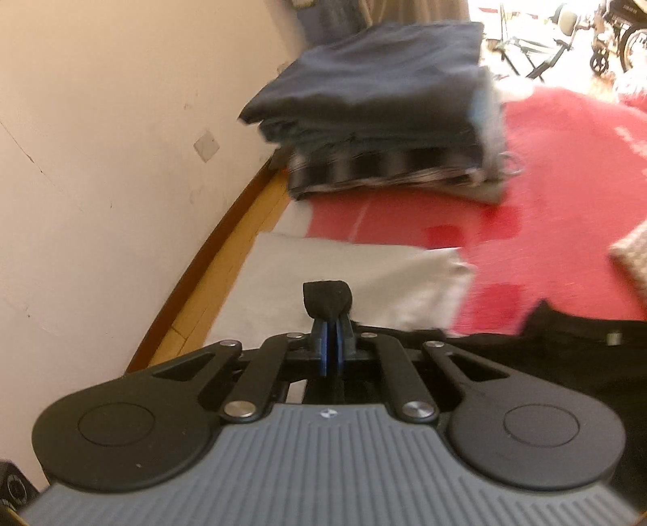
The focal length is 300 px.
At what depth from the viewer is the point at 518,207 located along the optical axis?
0.855 feet

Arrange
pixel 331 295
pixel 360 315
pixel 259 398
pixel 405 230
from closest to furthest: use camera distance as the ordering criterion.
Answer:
pixel 259 398 < pixel 331 295 < pixel 360 315 < pixel 405 230

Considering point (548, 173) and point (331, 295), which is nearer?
point (331, 295)

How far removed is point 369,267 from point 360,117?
4.84 inches

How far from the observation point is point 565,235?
0.758 feet

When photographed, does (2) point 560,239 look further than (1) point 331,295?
Yes

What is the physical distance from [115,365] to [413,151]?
1.081 meters

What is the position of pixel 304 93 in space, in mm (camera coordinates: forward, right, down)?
(231, -21, -144)

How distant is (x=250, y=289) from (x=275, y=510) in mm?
253

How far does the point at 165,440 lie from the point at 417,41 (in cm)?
34.3

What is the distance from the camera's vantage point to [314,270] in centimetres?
25.4

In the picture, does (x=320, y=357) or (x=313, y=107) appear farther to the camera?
(x=313, y=107)

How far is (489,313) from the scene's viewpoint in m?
0.219

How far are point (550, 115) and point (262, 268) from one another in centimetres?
44.2

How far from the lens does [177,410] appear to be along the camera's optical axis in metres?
0.053

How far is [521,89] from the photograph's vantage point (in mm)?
323

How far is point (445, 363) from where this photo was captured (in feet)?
0.241

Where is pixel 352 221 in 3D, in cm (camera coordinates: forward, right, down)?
(30.5, 2.4, -4.0)

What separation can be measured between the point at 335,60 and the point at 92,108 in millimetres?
691

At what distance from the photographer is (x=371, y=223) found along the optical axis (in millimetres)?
297

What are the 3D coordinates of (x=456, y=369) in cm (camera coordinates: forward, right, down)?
(7.0, 3.3, 2.8)

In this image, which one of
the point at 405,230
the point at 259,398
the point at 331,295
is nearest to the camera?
the point at 259,398

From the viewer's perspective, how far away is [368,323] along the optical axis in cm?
20.7
